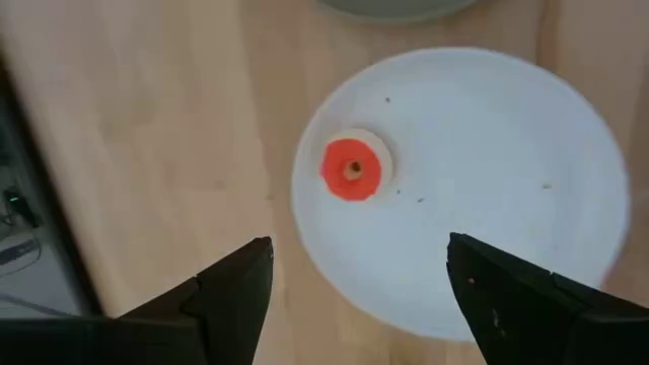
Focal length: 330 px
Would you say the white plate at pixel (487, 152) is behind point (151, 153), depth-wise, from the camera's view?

no

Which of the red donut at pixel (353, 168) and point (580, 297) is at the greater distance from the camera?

the red donut at pixel (353, 168)

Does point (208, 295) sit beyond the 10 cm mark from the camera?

no

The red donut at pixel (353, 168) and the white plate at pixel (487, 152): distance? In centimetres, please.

~8.6 cm

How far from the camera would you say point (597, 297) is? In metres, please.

~0.062 m

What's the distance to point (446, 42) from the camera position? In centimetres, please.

~19.6 cm

